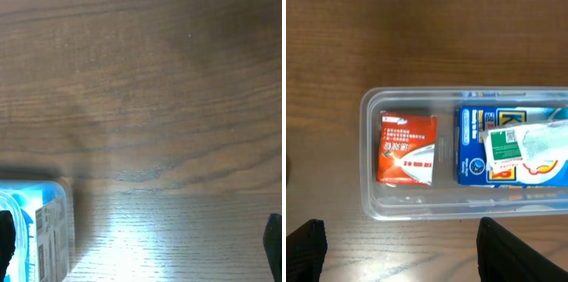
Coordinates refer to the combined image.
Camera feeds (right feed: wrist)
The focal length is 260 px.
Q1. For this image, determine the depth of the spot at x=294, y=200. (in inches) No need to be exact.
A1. 13 inches.

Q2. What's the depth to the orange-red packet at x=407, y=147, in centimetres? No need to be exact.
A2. 31 centimetres.

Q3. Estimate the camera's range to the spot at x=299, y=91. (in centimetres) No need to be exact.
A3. 32 centimetres.

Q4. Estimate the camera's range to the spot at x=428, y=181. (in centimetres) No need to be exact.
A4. 32 centimetres.

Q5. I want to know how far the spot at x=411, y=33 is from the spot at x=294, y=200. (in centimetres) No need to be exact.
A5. 28 centimetres.

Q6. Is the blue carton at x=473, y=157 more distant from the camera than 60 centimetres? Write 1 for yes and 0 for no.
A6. 0

